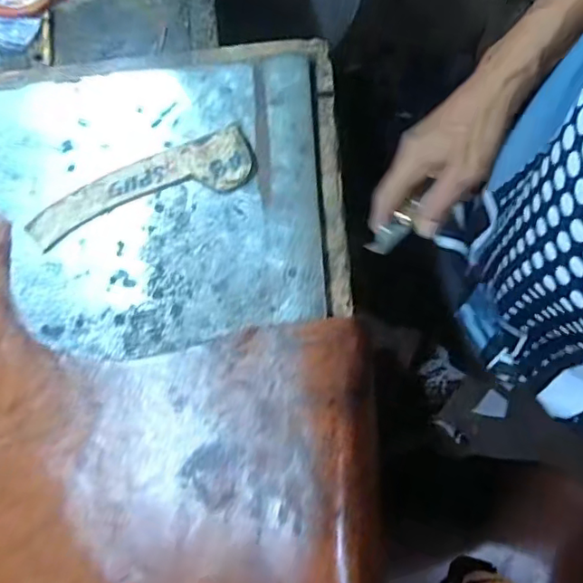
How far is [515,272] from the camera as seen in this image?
34.9 centimetres

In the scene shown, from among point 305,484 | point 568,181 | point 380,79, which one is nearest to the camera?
point 568,181

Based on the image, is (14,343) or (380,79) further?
(380,79)

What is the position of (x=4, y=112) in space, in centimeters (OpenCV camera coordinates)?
(-27.4, -17.2, 54.4)

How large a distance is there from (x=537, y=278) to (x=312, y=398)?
0.23 metres

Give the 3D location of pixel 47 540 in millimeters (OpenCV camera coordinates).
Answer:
(-201, 205, 494)

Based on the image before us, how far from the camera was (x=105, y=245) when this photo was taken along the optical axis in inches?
20.62

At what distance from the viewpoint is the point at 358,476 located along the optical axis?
0.48 m

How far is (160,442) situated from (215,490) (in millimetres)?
62

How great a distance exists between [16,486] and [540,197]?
0.47 m

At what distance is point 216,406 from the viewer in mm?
501

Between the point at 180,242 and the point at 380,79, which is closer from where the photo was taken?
the point at 180,242

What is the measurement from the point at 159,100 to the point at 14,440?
327 millimetres

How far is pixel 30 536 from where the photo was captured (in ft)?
1.62

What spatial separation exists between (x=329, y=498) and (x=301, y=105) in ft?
1.12

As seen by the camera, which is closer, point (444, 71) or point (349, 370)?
point (349, 370)

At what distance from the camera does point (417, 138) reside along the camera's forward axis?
0.43 metres

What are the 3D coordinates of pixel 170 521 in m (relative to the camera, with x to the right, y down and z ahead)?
(-0.100, 0.192, 0.493)

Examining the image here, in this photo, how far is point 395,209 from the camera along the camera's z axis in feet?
1.49

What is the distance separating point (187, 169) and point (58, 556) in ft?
1.13

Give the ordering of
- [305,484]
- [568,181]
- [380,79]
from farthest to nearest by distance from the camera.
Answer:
[380,79], [305,484], [568,181]

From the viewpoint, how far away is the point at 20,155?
54.0 centimetres

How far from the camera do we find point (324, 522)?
0.48 m
